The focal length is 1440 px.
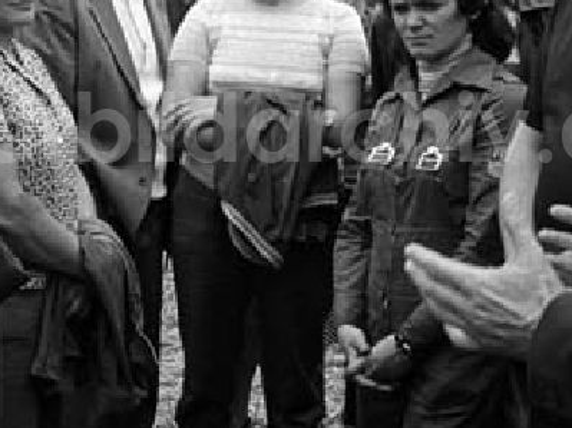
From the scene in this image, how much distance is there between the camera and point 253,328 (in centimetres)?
632

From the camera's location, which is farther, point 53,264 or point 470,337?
point 53,264

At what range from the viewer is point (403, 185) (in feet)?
13.8

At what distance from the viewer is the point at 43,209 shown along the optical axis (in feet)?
13.6

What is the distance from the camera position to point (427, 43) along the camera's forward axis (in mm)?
4236

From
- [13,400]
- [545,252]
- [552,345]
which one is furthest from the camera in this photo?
[13,400]

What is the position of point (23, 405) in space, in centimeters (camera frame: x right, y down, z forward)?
(-75, 55, 414)

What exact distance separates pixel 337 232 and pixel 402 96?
24.5 inches

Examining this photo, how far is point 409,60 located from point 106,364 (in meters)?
1.36

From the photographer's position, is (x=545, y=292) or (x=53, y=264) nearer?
(x=545, y=292)

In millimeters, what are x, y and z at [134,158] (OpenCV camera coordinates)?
(-553, -204, 5249)

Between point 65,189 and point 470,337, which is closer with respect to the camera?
point 470,337

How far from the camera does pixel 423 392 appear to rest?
159 inches

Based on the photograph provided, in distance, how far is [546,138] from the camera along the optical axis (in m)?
3.47

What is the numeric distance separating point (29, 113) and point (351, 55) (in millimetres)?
1489

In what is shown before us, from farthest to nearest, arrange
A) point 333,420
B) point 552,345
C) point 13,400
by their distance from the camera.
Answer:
point 333,420 > point 13,400 > point 552,345

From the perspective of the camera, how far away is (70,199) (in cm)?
428

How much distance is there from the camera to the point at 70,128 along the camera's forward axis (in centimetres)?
436

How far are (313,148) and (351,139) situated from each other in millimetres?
140

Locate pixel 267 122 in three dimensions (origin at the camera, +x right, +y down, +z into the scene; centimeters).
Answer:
(-6, -32, 496)

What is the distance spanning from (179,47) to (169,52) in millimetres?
169

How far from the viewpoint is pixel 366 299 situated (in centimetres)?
443

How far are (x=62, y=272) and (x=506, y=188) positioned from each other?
1358 millimetres
